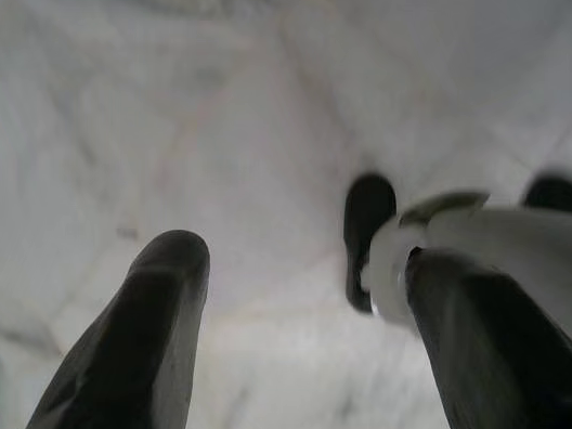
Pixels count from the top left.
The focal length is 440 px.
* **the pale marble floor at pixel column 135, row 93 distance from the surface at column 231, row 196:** 0.202 m
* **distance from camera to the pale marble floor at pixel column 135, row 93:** 0.625 m
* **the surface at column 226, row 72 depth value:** 0.614 m
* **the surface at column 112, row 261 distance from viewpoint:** 0.666 m
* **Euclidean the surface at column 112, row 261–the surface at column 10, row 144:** 0.234 m
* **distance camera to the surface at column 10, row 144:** 0.647 m
